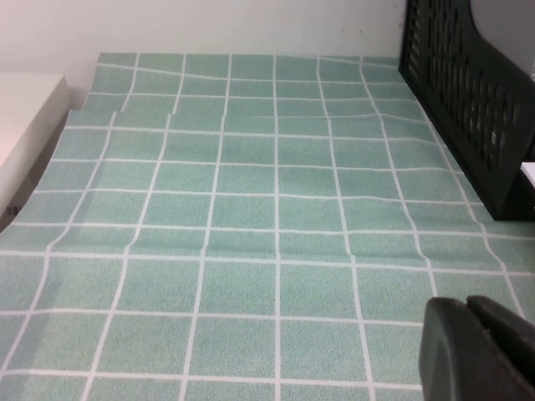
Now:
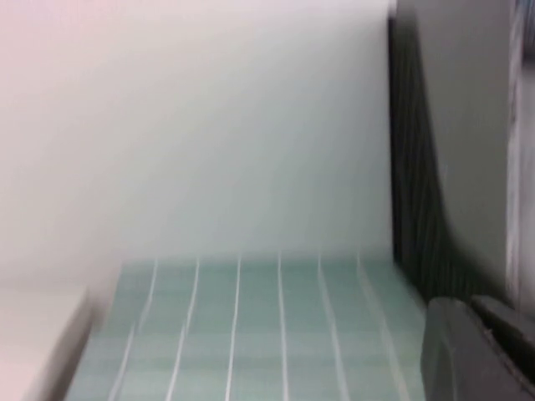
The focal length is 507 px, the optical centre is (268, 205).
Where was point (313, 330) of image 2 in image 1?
[308, 125]
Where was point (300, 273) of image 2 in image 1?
[297, 71]
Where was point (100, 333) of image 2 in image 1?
[79, 112]
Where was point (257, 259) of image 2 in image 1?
[251, 54]
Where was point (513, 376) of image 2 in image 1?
on the gripper
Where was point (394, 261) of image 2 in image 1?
[400, 69]
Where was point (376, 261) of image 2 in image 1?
[380, 64]
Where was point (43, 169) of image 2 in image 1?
out of view
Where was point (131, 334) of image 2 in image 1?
[113, 116]
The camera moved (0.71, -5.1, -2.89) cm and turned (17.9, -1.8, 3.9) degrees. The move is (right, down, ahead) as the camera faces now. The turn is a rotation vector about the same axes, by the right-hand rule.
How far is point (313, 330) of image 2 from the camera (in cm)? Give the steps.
In image 1: (308, 125)
Lens distortion: small
Corrected for the turn = (308, 125) rotated by (-17.9, 1.8, -3.9) degrees = (324, 281)
Parallax in y = 281 − 330 = -49 px
Pixels from centre = 281 − 205 = 76 px
Depth = (focal length × move down − pixels from centre × move ahead) / parallax = (507 × (-5.1) − 76 × (-2.89)) / (-49) = (-2585.7 − (-219.64)) / (-49) = -2366.06 / (-49) = 48.3 cm
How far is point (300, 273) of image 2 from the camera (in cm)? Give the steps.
In image 1: (297, 71)
Lens distortion: small
Corrected for the turn = (297, 71) rotated by (-17.9, 1.8, -3.9) degrees = (308, 230)
Parallax in y = 230 − 273 = -43 px
Pixels from centre = 230 − 205 = 25 px
Depth = (focal length × move down − pixels from centre × move ahead) / parallax = (507 × (-5.1) − 25 × (-2.89)) / (-43) = (-2585.7 − (-72.25)) / (-43) = -2513.45 / (-43) = 58.5 cm
